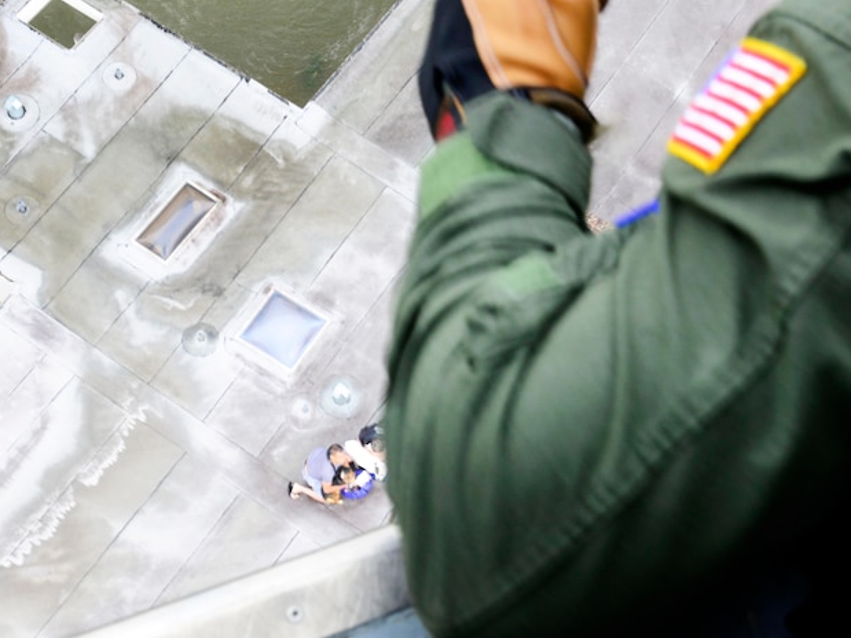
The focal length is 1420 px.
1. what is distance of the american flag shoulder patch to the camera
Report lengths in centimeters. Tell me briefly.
Approximately 76.9 centimeters.
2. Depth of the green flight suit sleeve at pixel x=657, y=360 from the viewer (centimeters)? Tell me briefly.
About 73.7 centimeters.
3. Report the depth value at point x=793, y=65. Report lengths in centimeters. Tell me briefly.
Roughly 75.1 centimeters from the viewpoint.
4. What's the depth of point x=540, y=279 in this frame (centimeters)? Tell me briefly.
Roughly 79.1 centimeters from the viewpoint.
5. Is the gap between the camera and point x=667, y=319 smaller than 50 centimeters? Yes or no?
no
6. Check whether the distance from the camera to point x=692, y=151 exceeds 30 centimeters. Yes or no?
yes
